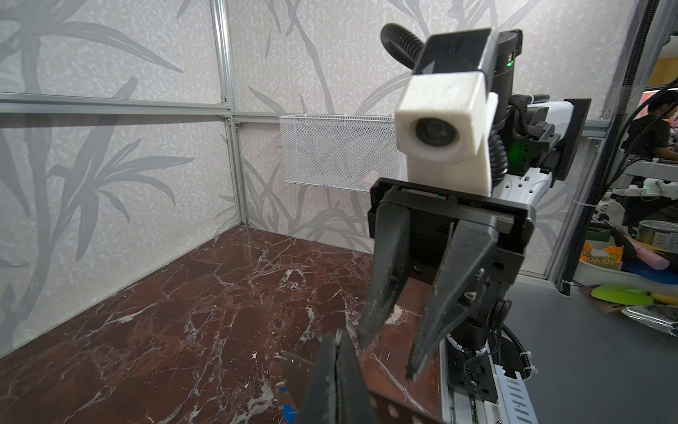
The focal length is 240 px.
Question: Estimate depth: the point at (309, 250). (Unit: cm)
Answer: 74.8 centimeters

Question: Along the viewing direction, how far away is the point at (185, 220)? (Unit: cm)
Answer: 74.3 centimeters

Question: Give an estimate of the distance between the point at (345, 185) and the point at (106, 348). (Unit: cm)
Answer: 61.8 centimeters

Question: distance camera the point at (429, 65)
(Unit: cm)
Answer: 10.5 centimeters

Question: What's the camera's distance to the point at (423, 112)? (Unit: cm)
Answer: 10.3 centimeters

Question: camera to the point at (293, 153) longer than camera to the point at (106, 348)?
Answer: yep

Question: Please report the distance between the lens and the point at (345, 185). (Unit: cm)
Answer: 73.7 centimeters

